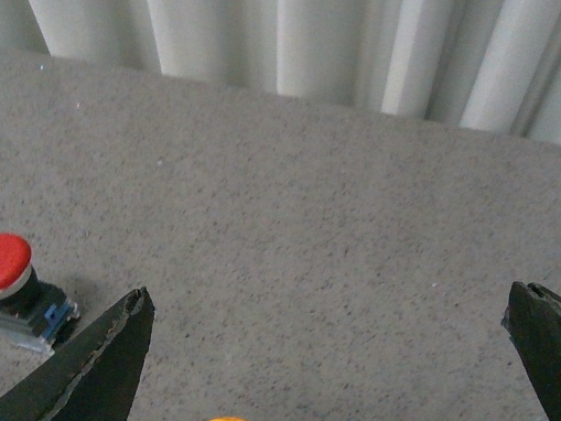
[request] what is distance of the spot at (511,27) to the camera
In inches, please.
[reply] 14.6 inches
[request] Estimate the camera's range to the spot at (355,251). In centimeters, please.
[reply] 32.6 centimeters
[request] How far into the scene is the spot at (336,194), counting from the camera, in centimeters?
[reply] 36.7 centimeters
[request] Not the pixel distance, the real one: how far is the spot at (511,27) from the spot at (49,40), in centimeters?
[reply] 49.4 centimeters
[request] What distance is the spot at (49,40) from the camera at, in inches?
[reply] 20.0 inches
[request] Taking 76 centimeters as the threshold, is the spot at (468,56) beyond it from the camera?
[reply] No
